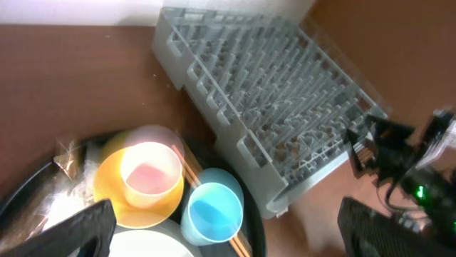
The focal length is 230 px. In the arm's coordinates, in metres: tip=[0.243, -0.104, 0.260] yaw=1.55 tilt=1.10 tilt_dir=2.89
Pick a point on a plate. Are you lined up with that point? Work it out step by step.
Plate: pixel (135, 218)
Where the gripper would land, going straight down: below the picture
Error right in the picture ≈ -0.019 m
Error up in the picture ≈ 0.047 m
Picture right, in the arm's axes = (cos(yaw), sin(yaw)) = (cos(1.55), sin(1.55)) = (0.021, 1.000)
Picture up, in the arm's axes = (-sin(yaw), cos(yaw)) = (-1.000, 0.021)
Move = error right · picture right + error up · picture up = -0.019 · (0.021, 1.000) + 0.047 · (-1.000, 0.021) = (-0.047, -0.018) m
New position = tip + move = (0.243, -0.104) + (-0.047, -0.018) = (0.196, -0.122) m
Distance to move = √((-0.047)² + (-0.018)²) = 0.050 m
Lined up (within 0.02 m)? 0.050 ≥ 0.02, so no
